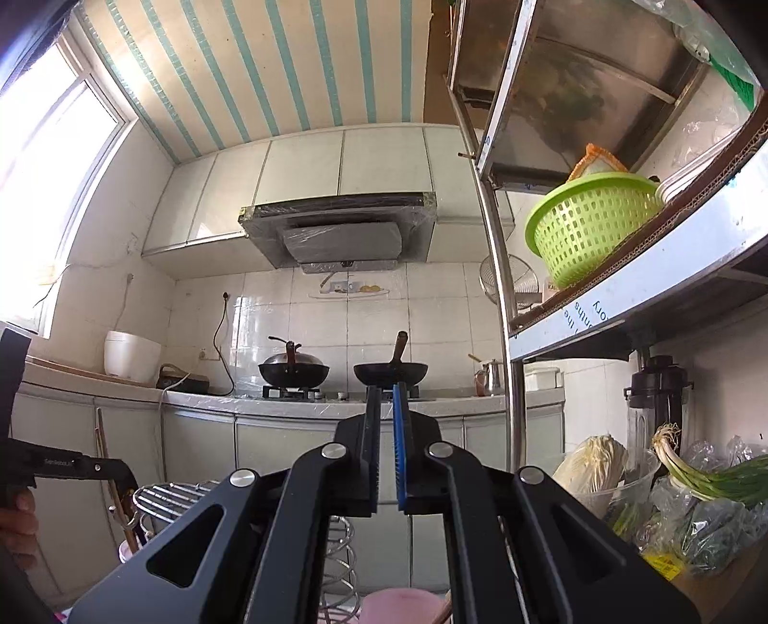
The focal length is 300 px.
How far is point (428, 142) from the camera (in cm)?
143.5
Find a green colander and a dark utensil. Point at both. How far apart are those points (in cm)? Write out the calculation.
Green colander: pixel (588, 215), depth ~ 23.3 cm
Dark utensil: pixel (289, 369), depth ~ 111.4 cm
Offset in the image plane ~ 65.9 cm
Depth offset = 111.4 - 23.3 = 88.1 cm
Straight-line distance = sqrt(offset in the image plane**2 + depth offset**2) = sqrt(65.9**2 + 88.1**2) = 110.0 cm
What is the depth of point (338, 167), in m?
1.392
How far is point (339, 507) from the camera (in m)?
0.066
